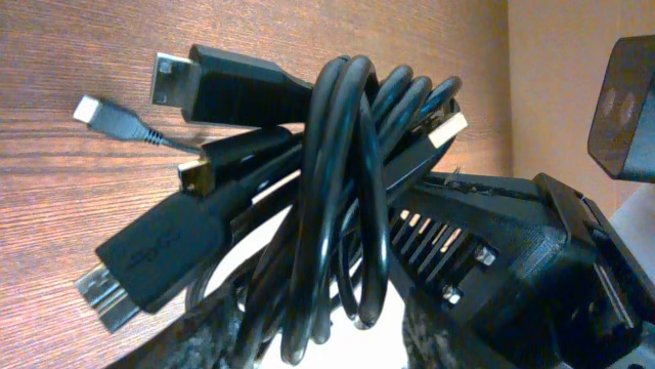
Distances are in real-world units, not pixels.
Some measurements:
distance the point at x=235, y=281 to the point at x=611, y=80: 146mm.
depth of the point at x=429, y=342: 76mm.
depth reading for the point at x=561, y=196: 131mm.
the point at x=517, y=157 depth estimate: 764mm.
the point at x=169, y=117 distance from lens: 244mm.
the point at x=235, y=281 distance from lens: 92mm.
